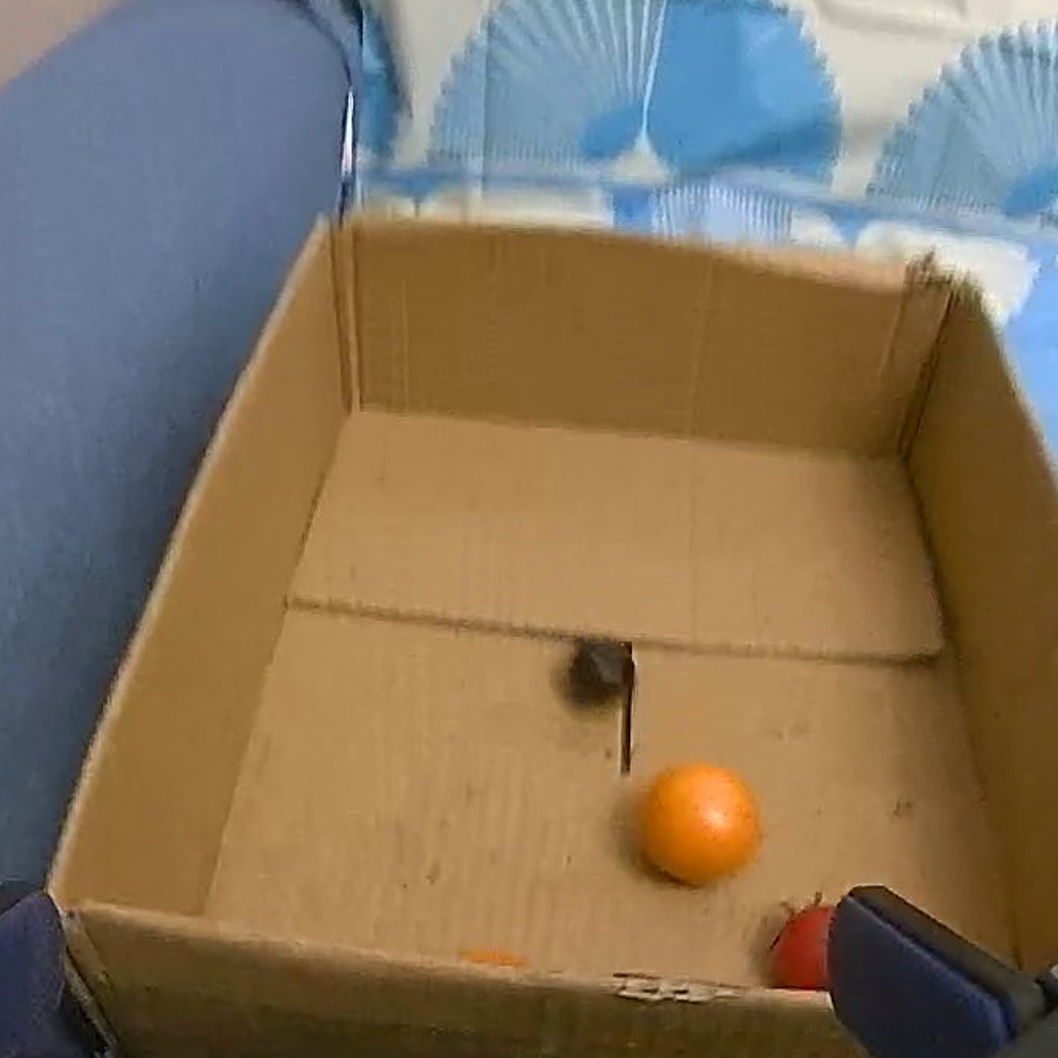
Q: Would pulling the large orange at (702, 821) to the right bring it closer to the centre of the photo?
A: no
Q: Drag the large orange at (702, 821) horizontally toward the nearest side edge of the frame. Which of its sides is at the front, right or left?
A: right
